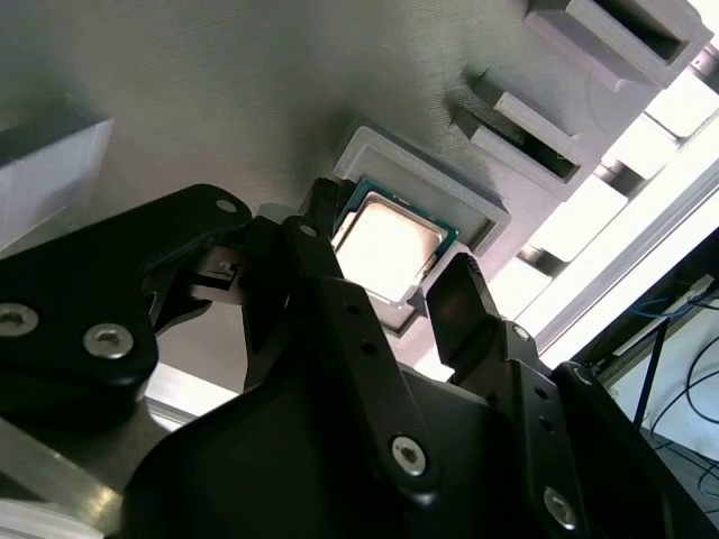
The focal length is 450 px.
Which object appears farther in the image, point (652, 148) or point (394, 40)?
point (652, 148)

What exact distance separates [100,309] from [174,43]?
0.310 ft

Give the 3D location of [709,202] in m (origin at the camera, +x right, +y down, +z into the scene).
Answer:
(0.127, -0.023, 0.159)

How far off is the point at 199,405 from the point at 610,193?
20.1cm

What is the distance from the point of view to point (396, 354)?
0.614ft

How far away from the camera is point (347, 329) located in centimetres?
8.1

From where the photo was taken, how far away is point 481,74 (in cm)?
13.1

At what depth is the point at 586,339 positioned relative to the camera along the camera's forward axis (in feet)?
0.630

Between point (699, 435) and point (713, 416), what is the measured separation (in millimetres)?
89

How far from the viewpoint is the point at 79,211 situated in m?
0.156

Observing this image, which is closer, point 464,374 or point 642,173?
point 464,374

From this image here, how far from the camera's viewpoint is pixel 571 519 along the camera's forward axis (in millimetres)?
65

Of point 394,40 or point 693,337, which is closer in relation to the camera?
point 394,40

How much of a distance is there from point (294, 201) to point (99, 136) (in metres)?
0.064

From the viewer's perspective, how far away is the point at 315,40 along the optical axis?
0.418 feet

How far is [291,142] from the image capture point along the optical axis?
14.2 centimetres

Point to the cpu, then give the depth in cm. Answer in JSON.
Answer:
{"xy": [388, 248], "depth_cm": 14.7}

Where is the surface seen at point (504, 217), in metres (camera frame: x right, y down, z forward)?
(0.047, -0.016, 0.142)
